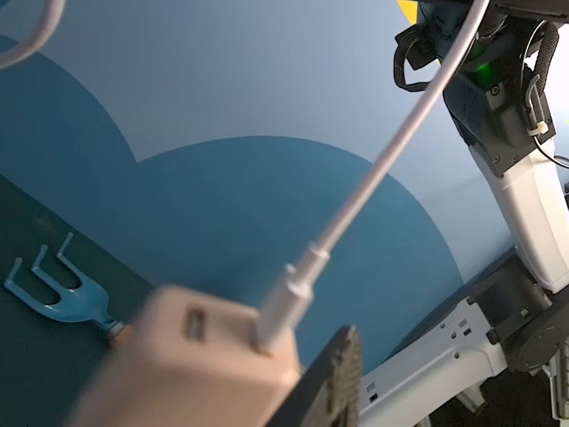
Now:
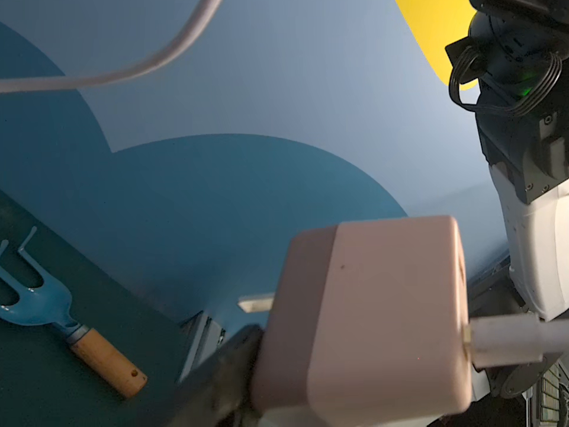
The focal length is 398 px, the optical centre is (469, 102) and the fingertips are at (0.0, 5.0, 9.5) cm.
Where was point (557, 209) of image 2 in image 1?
[536, 179]
